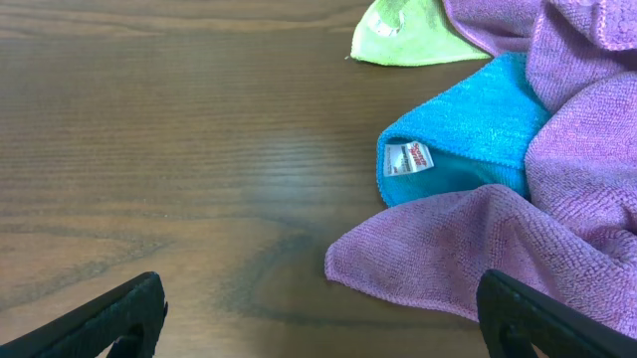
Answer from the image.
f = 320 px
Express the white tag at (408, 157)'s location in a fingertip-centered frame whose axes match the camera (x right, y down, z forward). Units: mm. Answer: [58, -47, 107]
